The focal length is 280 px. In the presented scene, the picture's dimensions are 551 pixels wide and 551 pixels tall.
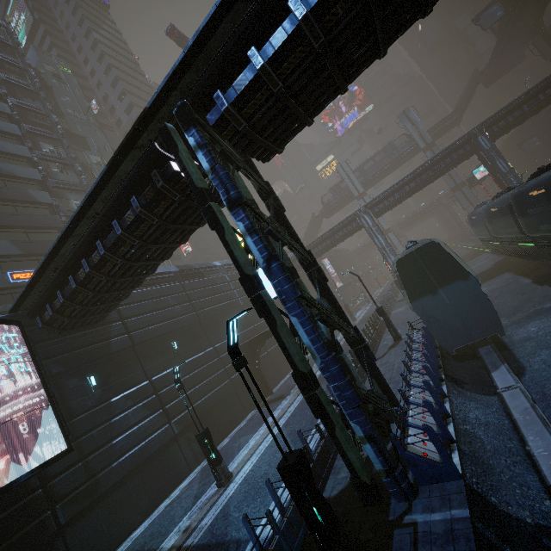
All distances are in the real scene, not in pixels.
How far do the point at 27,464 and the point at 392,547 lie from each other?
46.0ft

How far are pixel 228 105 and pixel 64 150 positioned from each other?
42.1 metres

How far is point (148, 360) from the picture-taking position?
58.2 feet

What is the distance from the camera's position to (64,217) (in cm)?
2959

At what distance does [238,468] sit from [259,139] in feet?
46.7

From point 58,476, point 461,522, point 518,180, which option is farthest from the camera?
point 518,180

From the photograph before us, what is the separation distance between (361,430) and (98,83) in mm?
68399

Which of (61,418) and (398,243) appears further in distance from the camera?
(398,243)

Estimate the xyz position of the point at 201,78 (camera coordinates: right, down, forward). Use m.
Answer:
(-1.98, -5.30, 7.42)

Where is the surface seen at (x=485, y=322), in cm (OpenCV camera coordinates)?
(888, 198, 1162)

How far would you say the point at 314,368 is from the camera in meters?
24.0

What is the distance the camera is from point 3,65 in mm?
36781

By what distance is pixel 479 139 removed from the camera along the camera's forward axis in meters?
28.4

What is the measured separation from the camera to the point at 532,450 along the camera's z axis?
6.36 m

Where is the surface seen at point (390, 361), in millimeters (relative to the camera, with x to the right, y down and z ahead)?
(6535, 4871, 15664)

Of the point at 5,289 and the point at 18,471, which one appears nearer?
the point at 18,471

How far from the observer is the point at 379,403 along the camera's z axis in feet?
25.2

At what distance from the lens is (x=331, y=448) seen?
9719 mm

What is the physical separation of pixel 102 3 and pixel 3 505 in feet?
282

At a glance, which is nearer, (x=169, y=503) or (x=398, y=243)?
(x=169, y=503)

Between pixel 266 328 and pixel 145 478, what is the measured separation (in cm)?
1681

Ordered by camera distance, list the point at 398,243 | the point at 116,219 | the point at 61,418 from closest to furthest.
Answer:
the point at 116,219 < the point at 61,418 < the point at 398,243

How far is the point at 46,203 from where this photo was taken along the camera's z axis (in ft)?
92.7
